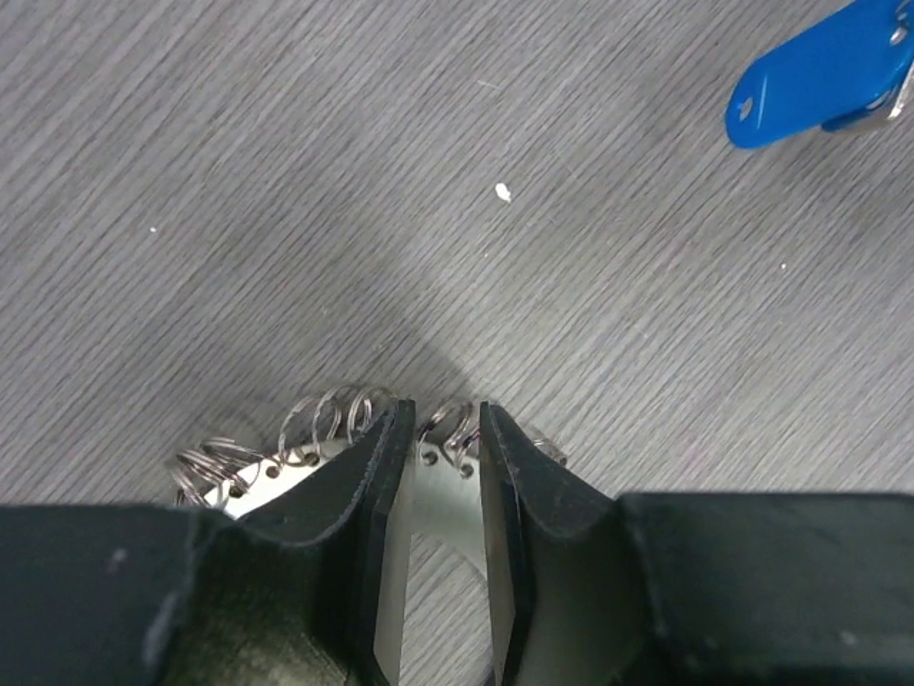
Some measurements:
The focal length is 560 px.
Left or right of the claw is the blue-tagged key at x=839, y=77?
Right.
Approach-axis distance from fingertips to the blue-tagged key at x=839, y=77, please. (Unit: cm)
Still 3.1 cm.
